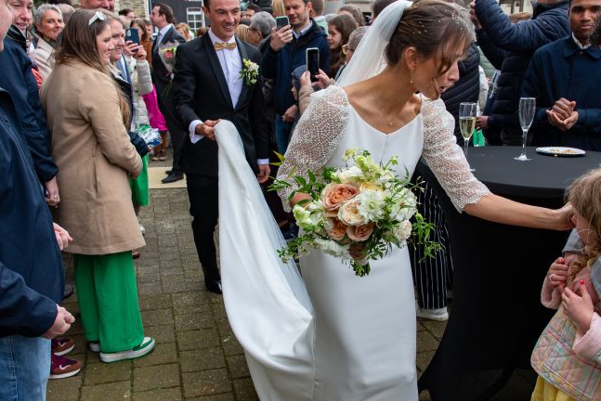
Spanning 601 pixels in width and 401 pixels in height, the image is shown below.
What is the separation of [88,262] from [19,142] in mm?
2071

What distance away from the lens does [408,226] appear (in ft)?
6.90

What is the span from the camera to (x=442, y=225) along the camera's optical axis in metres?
4.70

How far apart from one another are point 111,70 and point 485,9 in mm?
2716

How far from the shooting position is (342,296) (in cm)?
252

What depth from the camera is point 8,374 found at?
79.3 inches

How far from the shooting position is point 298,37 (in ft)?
18.8

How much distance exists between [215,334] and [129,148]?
1.51 metres

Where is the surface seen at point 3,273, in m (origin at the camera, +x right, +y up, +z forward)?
(-0.89, -0.22, 1.79)

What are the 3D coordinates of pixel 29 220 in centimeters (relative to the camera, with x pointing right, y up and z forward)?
(-90, -7, 199)

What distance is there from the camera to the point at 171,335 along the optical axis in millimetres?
4387

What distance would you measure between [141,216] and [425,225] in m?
5.68

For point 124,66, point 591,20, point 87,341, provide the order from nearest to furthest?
1. point 591,20
2. point 87,341
3. point 124,66

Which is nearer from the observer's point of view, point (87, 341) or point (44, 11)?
point (87, 341)

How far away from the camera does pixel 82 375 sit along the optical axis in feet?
12.8

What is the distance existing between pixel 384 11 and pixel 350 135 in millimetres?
575

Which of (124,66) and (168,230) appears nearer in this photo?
(124,66)

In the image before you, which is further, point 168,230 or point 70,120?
point 168,230

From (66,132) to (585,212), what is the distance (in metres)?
3.03

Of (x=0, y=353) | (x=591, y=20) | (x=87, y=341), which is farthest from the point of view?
(x=87, y=341)

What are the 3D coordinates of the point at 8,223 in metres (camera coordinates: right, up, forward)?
(-0.94, -0.07, 1.93)

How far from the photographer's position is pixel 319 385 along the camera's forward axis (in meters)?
2.72

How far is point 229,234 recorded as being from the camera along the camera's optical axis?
3.72 meters
